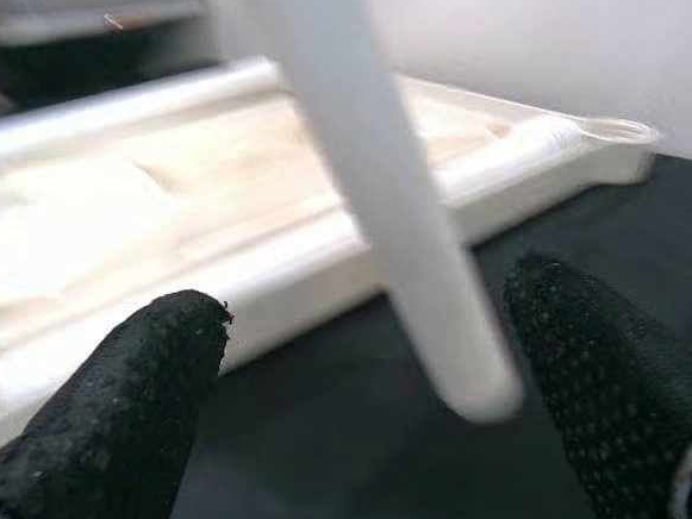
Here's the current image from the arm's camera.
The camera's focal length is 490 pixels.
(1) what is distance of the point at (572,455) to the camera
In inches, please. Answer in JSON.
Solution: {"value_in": 2.9}
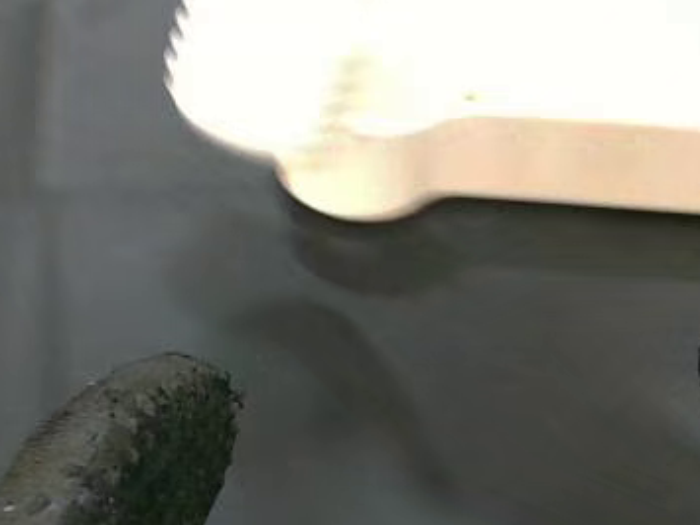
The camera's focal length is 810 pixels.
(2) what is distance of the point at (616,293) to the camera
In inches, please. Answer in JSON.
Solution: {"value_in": 10.3}
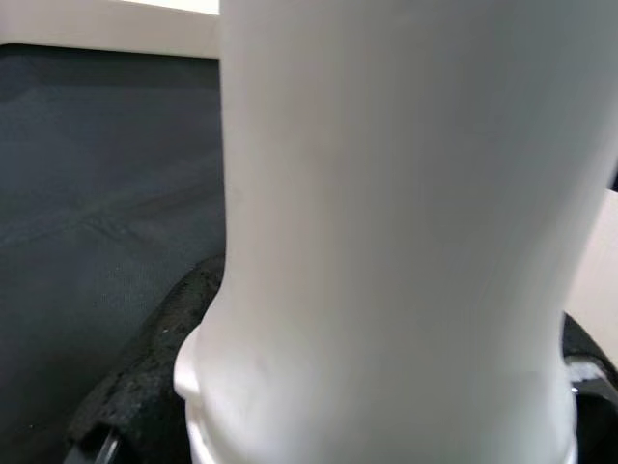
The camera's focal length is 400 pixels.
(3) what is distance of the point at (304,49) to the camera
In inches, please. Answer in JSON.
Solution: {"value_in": 1.6}
